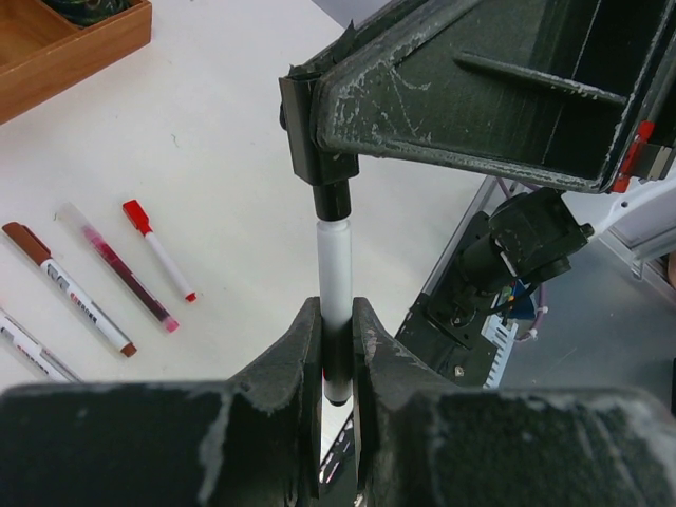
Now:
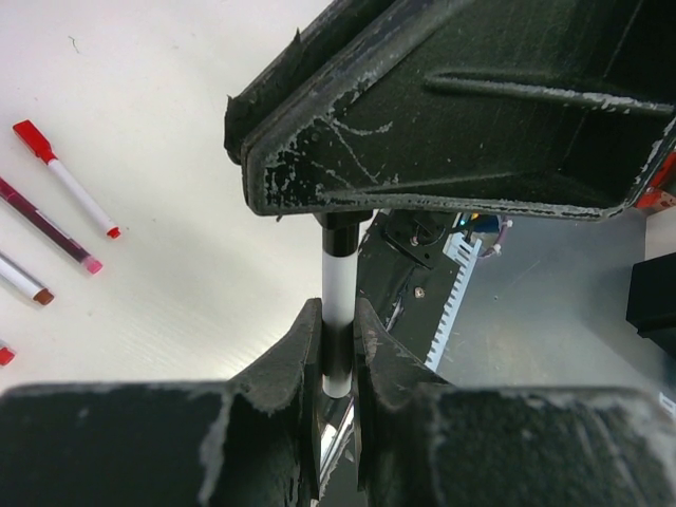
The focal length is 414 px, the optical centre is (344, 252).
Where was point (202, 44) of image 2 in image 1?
[274, 142]
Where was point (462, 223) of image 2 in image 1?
[499, 304]
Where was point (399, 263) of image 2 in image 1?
[440, 342]
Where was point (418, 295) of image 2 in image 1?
[458, 373]
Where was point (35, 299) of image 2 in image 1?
[122, 351]
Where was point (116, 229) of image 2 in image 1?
[193, 294]
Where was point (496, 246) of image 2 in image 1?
[533, 331]
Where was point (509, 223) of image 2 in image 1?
[545, 309]
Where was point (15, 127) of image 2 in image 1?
[124, 205]
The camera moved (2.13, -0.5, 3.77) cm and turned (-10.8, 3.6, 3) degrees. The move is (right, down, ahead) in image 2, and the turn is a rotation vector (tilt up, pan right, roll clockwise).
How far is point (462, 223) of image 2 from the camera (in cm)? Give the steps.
Match in image 1: (499, 304)
Lens distortion: small
With the camera's turn undone = (499, 304) rotated by (10.8, -3.6, -3) degrees = (470, 218)
Parallax in x = 470 - 462 = 8 px, too small to triangulate
Depth ~ 47.9 cm
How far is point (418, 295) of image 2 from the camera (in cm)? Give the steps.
Match in image 1: (458, 373)
Lens distortion: small
With the camera's turn undone = (458, 373) rotated by (10.8, -3.6, -3) degrees = (431, 286)
Parallax in x = 431 - 418 = 13 px
Pixels from centre = 431 - 344 = 87 px
Depth = (focal length * move right - pixels from centre * move ahead) / parallax = (414 * 2.13 - 87 * 3.77) / 13 = (881.82 - 327.99) / 13 = 553.83 / 13 = 42.6 cm
